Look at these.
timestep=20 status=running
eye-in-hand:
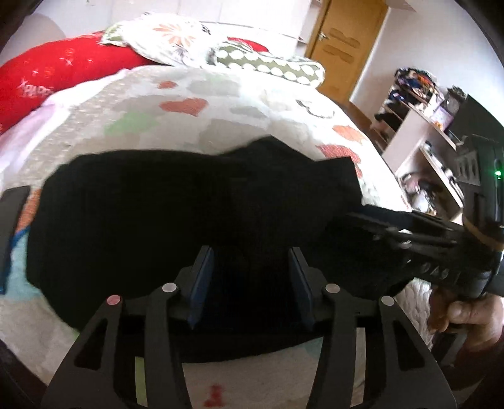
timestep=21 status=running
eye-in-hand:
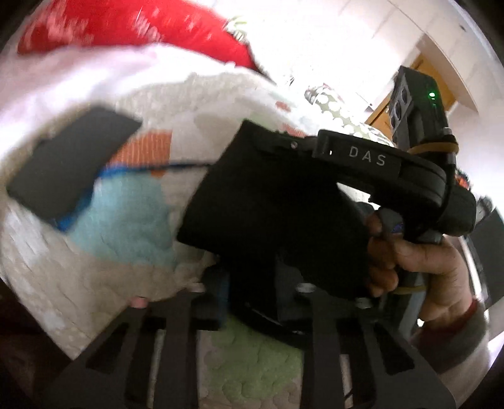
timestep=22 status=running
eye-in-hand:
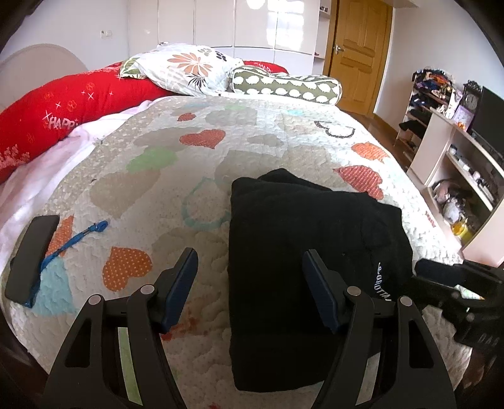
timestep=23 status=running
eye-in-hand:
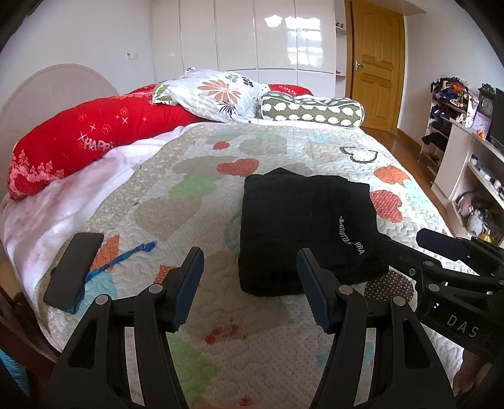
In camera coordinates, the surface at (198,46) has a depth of 144.6 cm.
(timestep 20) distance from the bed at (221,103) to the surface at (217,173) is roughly 22.5 cm
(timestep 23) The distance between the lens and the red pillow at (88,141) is 44.6 cm.
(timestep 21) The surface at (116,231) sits 10.2 cm from the camera.
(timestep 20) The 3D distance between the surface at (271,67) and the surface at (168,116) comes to 43.7 cm.
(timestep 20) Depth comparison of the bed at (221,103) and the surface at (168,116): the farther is the bed at (221,103).
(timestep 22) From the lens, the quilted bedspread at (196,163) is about 26.7 cm away.
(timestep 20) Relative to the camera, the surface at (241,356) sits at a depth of 9.9 cm.
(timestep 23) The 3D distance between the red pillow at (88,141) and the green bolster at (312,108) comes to 75.8 cm.
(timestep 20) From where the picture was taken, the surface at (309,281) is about 8.2 cm away.
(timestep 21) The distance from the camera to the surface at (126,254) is 9.8 cm.
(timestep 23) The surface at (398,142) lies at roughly 185.3 cm from the camera.
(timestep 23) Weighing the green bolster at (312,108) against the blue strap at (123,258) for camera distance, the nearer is the blue strap.
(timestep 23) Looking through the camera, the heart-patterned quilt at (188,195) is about 31.5 cm away.
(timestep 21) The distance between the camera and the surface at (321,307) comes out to 6.6 cm.
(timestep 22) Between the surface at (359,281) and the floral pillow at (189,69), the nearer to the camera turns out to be the surface at (359,281).
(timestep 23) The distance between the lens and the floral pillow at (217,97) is 59.2 cm.
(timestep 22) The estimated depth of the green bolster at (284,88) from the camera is 53.4 cm.
